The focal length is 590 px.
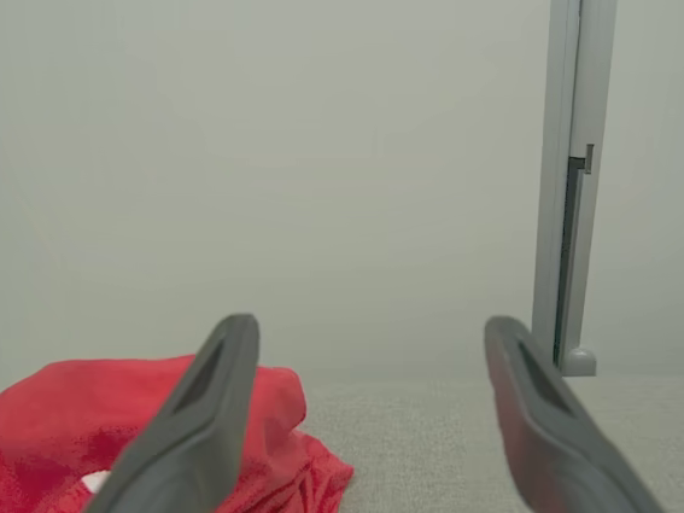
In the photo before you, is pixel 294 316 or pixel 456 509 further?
pixel 294 316

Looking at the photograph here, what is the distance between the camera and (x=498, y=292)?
734 mm

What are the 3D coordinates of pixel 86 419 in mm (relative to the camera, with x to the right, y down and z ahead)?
(-111, 72, 262)

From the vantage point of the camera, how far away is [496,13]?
0.638m

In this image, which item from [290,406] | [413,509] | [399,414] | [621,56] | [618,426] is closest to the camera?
[290,406]

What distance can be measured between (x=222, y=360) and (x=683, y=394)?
427 mm

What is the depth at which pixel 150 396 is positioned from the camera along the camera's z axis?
0.258m

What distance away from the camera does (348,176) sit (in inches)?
28.03

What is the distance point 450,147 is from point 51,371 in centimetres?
50.2

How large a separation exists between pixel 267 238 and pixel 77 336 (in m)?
0.307

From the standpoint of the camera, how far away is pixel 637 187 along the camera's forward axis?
2.222ft

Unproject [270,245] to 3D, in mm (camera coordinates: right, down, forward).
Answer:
(-86, -11, 751)

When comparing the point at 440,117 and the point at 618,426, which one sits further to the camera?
the point at 440,117

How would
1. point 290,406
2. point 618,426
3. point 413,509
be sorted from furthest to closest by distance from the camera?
point 618,426 → point 413,509 → point 290,406

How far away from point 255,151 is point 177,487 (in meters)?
0.665

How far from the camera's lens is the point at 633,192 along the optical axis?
0.680 m

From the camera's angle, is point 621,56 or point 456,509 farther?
point 621,56

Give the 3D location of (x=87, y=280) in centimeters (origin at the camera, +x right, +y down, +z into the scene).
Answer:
(-32.9, 3.4, 79.8)

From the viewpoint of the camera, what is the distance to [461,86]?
665mm

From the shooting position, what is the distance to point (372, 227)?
2.386 feet

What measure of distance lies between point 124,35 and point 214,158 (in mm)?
162

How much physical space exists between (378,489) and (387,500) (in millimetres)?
13

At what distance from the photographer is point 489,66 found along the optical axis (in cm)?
65.5
